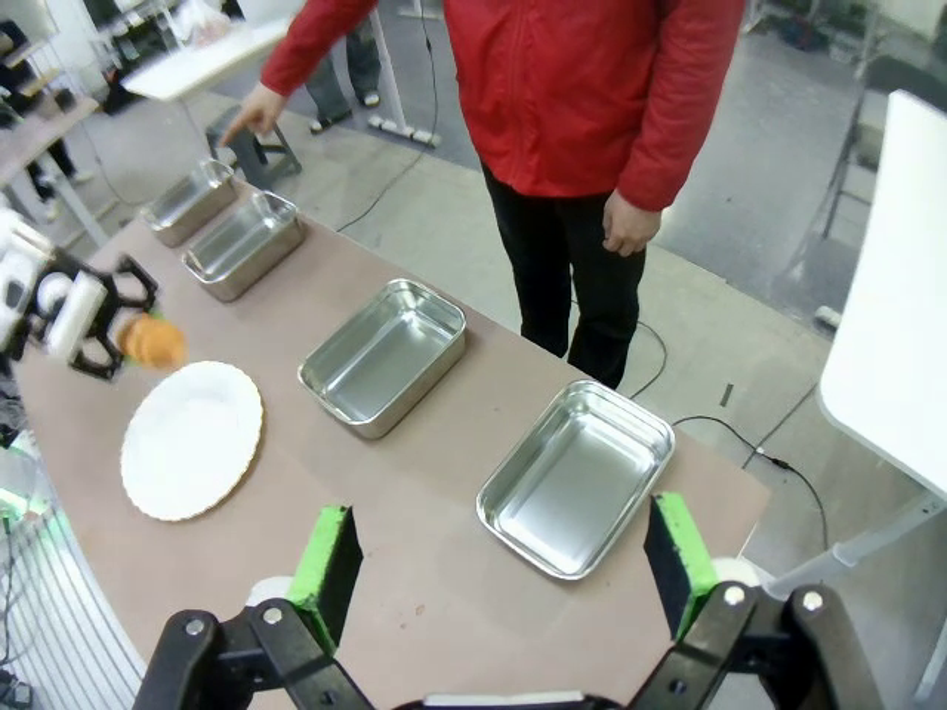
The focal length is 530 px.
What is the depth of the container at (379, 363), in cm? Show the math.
Physical size: about 19.1 cm
Opposite edges: (331, 412), (444, 299)
Size in pixels = sqrt((444 - 331)^2 + (412 - 299)^2) = 160 px
Distance = focal length * physical size / size in pixels = 530 * 19.1 / 160 = 63.3 cm
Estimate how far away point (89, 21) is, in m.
3.196
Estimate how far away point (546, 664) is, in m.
0.433
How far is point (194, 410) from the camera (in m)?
0.639
